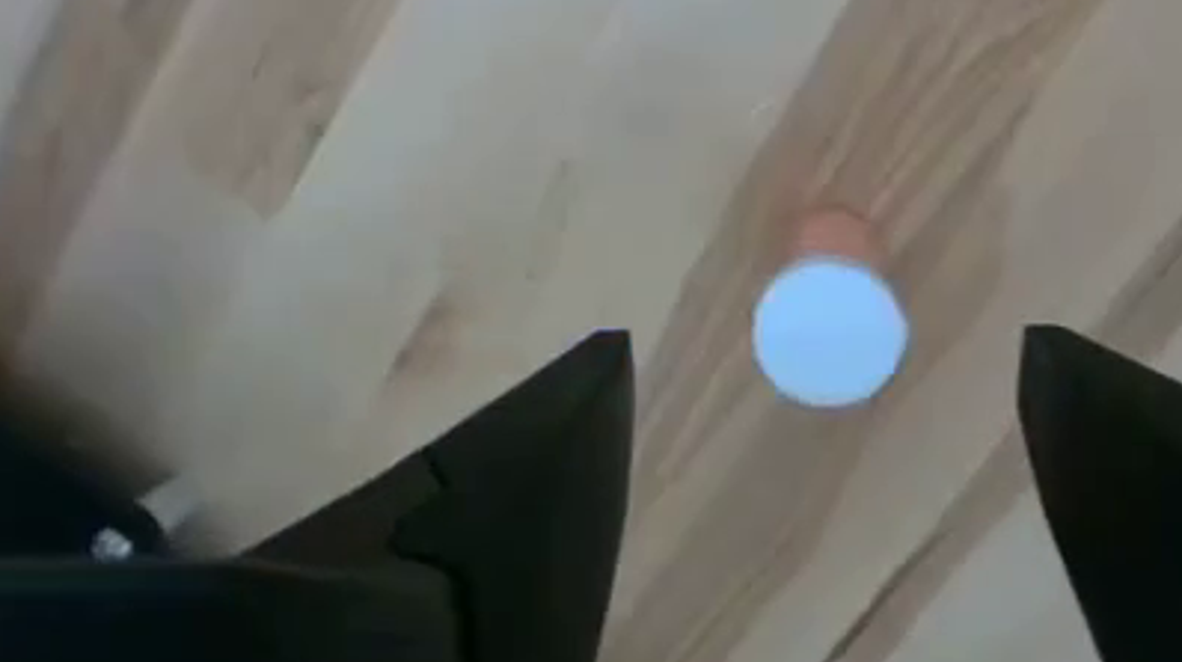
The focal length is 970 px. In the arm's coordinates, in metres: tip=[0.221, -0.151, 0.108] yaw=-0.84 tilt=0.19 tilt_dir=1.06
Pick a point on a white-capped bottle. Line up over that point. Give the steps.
White-capped bottle: at (830, 325)
Spot straight below the gripper: (817, 258)
Offset right in the picture ≈ 0.003 m
Offset up in the picture ≈ -0.012 m
Picture right, in the arm's axes = (cos(yaw), sin(yaw)) = (cos(-0.84), sin(-0.84)) = (0.667, -0.745)
Picture up, in the arm's axes = (-sin(yaw), cos(yaw)) = (0.745, 0.667)
Move = offset right * picture right + offset up * picture up = 0.003 * (0.667, -0.745) + (-0.012) * (0.745, 0.667) = (-0.007, -0.010) m
Goal = tip + move = (0.221, -0.151) + (-0.007, -0.010) = (0.214, -0.161) m
Distance to move = sqrt((-0.007)^2 + (-0.010)^2) = 0.012 m
Lined up before moving (within 0.02 m)? 0.012 < 0.02, so yes
